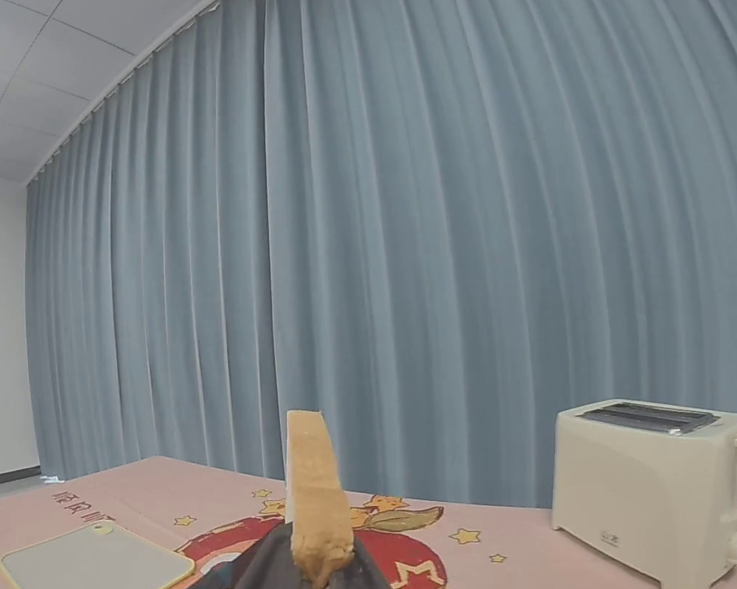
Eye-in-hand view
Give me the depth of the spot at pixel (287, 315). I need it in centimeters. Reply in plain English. Seen from the camera, the spot at pixel (287, 315) lies at a depth of 127.2 cm.
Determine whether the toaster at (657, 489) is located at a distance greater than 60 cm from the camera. nope
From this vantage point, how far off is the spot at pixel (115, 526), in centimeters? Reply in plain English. The distance from the camera to the spot at pixel (115, 526) is 45.0 cm.
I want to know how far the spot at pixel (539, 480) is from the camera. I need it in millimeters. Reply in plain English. Measured from the camera, the spot at pixel (539, 480) is 924 mm away.
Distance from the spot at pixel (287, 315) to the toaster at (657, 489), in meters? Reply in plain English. The toaster at (657, 489) and the spot at pixel (287, 315) are 1.137 m apart.
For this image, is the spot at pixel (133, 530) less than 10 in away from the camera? nope
